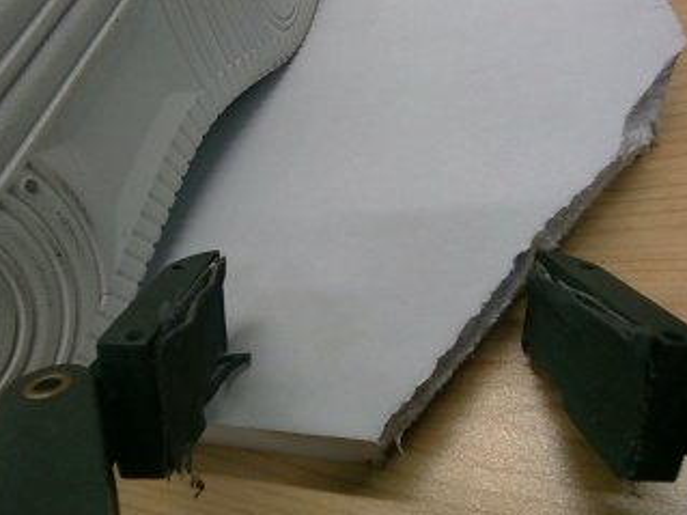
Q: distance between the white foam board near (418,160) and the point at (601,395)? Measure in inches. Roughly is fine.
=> 3
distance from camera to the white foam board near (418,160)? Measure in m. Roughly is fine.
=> 0.13
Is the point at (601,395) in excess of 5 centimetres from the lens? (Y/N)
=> Y
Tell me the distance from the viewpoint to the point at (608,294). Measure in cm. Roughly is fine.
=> 7
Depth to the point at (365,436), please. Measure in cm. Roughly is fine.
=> 9
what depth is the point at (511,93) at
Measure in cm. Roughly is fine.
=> 13
